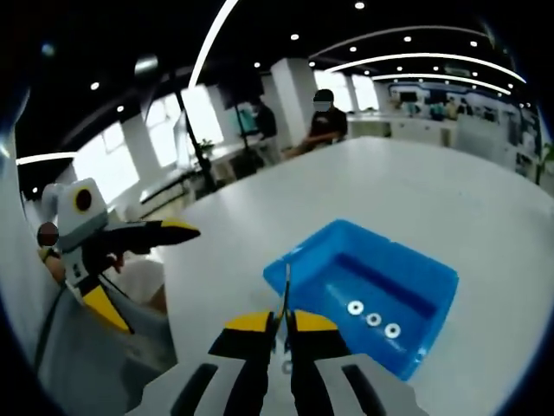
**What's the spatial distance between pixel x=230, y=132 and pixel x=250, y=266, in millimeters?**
About 4187 millimeters.

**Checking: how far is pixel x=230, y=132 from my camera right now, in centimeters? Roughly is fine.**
Depth: 373 centimeters.

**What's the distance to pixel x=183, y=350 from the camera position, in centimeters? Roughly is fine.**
16 centimeters or so.

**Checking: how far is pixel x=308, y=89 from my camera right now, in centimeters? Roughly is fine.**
Its depth is about 307 centimeters.

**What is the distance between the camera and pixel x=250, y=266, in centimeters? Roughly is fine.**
28 centimeters, roughly.

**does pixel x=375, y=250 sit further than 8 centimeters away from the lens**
yes

